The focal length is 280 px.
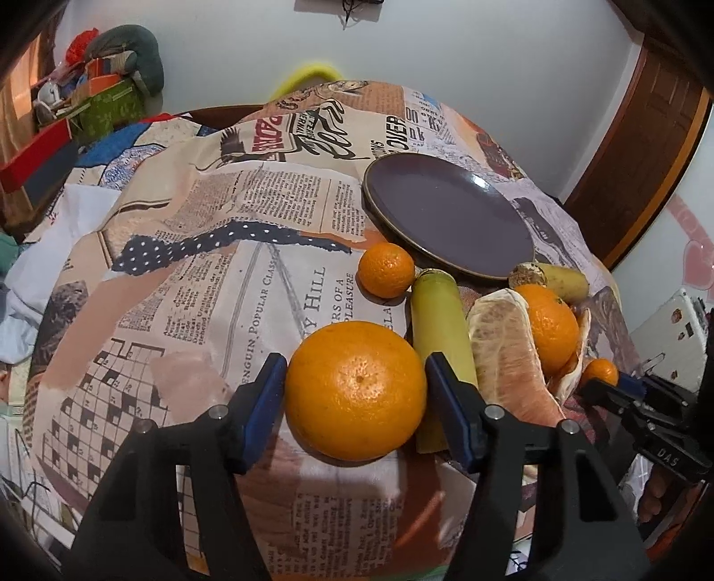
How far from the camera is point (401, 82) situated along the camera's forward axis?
1.157 meters

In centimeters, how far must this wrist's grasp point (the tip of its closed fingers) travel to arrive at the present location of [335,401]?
3.9

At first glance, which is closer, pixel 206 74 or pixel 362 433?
pixel 362 433

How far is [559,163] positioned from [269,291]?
7.941ft

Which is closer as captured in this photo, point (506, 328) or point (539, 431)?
point (539, 431)

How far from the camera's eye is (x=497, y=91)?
1175 mm

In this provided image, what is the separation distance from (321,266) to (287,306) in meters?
0.039

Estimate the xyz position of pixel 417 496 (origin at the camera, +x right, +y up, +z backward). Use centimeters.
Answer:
(2.8, -10.0, -10.2)

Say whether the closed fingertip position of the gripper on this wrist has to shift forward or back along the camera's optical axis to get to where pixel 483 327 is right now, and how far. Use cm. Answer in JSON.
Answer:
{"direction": "forward", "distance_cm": 1.9}

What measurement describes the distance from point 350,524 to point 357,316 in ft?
0.382

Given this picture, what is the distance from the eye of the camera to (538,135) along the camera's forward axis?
1.409 metres

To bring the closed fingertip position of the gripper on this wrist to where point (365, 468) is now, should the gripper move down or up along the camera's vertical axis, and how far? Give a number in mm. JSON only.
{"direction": "down", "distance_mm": 50}

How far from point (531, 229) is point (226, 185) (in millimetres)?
356

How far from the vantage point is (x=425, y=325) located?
147 millimetres

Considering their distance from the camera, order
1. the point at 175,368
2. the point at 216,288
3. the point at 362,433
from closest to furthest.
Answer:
the point at 362,433, the point at 175,368, the point at 216,288

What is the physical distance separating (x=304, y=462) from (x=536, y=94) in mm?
2053

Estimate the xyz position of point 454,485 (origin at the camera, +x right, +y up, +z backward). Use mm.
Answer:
(49, -100, -107)

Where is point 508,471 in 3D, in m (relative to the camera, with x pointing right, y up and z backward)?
(0.037, -0.045, -0.049)

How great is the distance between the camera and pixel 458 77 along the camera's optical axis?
3.696 ft

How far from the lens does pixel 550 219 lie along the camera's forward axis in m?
0.356

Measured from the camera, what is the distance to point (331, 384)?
9.6 cm

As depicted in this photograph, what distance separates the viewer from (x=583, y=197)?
1.590 metres

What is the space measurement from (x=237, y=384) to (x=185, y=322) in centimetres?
4.9

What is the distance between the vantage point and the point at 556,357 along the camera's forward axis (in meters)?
0.132

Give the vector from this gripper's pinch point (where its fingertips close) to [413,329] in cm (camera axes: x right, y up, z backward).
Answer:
(3.2, 1.1, -2.4)

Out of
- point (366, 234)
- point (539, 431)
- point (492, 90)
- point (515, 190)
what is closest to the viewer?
point (539, 431)

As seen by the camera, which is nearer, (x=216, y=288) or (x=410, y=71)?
(x=216, y=288)
